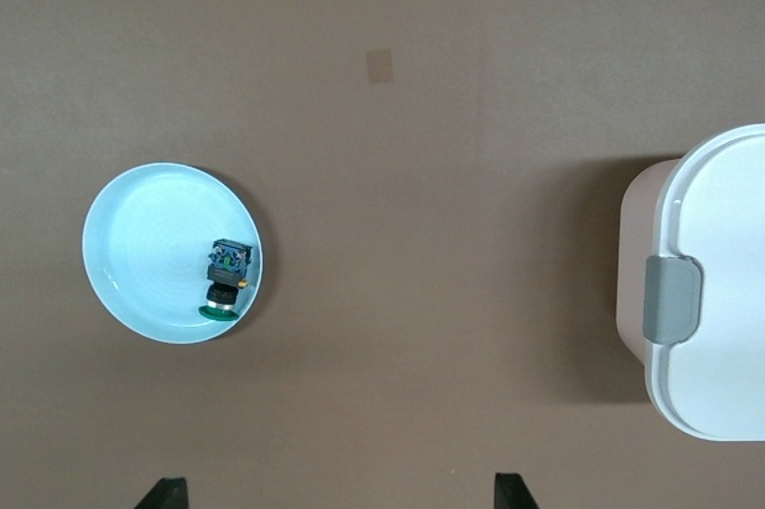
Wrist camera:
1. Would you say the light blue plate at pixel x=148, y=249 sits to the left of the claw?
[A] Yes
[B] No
A
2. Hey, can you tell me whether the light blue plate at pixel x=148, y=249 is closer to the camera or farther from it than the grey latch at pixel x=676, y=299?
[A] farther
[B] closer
A
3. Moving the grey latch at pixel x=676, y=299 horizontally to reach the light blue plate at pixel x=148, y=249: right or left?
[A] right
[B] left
B
